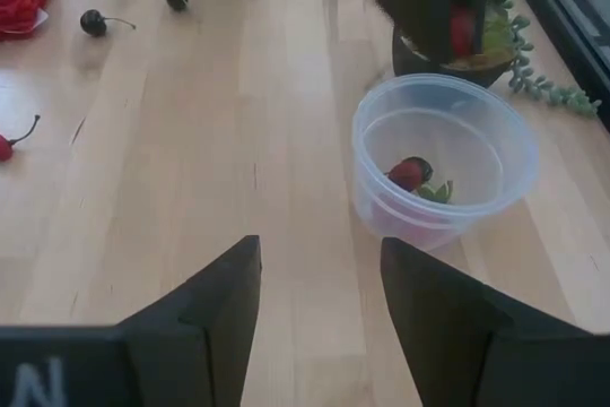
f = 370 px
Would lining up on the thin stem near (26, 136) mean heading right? No.
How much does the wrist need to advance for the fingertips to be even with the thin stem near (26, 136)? 234 millimeters.
